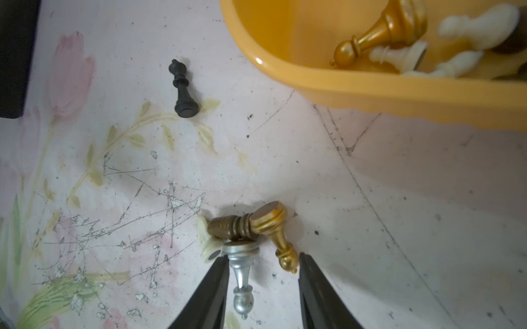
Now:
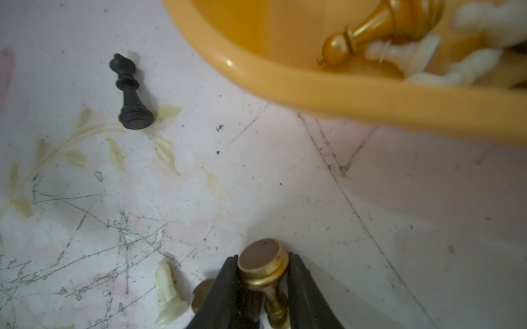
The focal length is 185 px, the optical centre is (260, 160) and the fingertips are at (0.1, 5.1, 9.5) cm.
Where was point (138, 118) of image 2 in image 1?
[188, 108]
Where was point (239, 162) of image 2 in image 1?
[264, 144]
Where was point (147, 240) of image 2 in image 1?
[189, 205]
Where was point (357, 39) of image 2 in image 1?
[361, 45]
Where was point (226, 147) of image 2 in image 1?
[254, 132]
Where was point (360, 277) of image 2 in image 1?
[360, 239]
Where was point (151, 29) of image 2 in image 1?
[199, 39]
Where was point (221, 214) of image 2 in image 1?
[248, 185]
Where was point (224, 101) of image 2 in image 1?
[254, 96]
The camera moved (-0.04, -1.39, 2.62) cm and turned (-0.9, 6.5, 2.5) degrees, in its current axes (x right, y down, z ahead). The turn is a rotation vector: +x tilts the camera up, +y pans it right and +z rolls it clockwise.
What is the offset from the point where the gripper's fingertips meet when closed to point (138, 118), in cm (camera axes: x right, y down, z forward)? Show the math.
In image 1: (188, 108)
Lens distortion: small
Without the rotation = (188, 108) rotated by (0.9, -6.5, -2.5) degrees = (160, 106)
Parallax in x = 160 - 138 = 22 px
Pixels from centre = 160 - 260 = -100 px
Depth = (focal length * move right - pixels from centre * move ahead) / parallax = (185 * (-0.04) - (-100) * 2.62) / 22 = (-7.4 - (-262)) / 22 = 254.6 / 22 = 11.6 cm
Right of the camera = (x - centre x) * depth / focal length = (138 - 260) * 11.6 / 185 = -7.6 cm
Down from the camera = (y - centre y) * depth / focal length = (118 - 160) * 11.6 / 185 = -2.6 cm
Offset = (right, down, depth) - fingertips = (-7.6, -2.6, 11.6) - (0.1, 5.1, 9.5) = (-7.7, -7.7, 2.1) cm
Between the fingers? no
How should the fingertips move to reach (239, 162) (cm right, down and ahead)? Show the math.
In image 1: (264, 144)
Lens distortion: small
Without the rotation = (264, 144) rotated by (0.9, -6.5, -2.5) degrees = (242, 141)
Parallax in y = 141 - 162 = -21 px
Pixels from centre = 141 - 160 = -19 px
Depth = (focal length * move down - pixels from centre * move ahead) / parallax = (185 * (-1.39) - (-19) * 2.62) / (-21) = (-257.15 - (-49.78)) / (-21) = -207.37 / (-21) = 9.9 cm
Right of the camera = (x - centre x) * depth / focal length = (239 - 260) * 9.9 / 185 = -1.1 cm
Down from the camera = (y - centre y) * depth / focal length = (162 - 160) * 9.9 / 185 = 0.1 cm
Offset = (right, down, depth) - fingertips = (-1.1, 0.1, 9.9) - (0.1, 5.1, 9.5) = (-1.2, -5.0, 0.4) cm
Between the fingers? no
